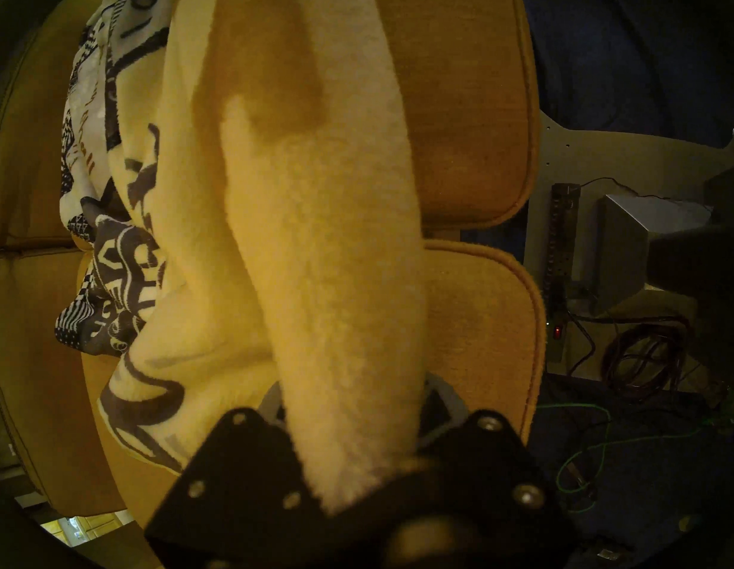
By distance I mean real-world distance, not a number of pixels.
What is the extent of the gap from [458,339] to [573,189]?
58.2cm

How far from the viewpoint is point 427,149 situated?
169 millimetres

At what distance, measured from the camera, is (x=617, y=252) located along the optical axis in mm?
475

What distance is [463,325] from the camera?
16.1 centimetres

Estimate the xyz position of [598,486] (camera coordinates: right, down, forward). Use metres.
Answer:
(0.617, 0.537, 0.616)

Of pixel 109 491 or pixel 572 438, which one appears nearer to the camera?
pixel 109 491

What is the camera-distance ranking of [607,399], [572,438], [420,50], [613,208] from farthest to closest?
[572,438] → [607,399] → [613,208] → [420,50]

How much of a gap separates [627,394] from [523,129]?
26.06 inches

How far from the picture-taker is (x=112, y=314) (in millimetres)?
277

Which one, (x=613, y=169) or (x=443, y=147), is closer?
(x=443, y=147)

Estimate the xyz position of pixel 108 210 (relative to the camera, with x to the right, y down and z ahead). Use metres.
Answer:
(-0.263, -0.075, 0.254)

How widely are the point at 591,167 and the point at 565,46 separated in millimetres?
341

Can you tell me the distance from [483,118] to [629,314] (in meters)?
0.546

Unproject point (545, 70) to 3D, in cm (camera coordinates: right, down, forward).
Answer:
(43.0, -51.4, 59.3)

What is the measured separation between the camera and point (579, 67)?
0.558m

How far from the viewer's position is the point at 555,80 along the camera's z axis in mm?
586

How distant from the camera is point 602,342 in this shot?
1.767 ft

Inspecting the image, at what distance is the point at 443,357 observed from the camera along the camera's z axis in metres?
0.159

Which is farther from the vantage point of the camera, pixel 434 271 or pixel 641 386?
pixel 641 386

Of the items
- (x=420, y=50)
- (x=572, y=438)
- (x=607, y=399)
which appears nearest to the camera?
(x=420, y=50)

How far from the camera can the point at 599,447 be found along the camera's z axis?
0.612 m

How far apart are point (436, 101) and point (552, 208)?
54.5 cm

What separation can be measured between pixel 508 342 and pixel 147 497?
527mm
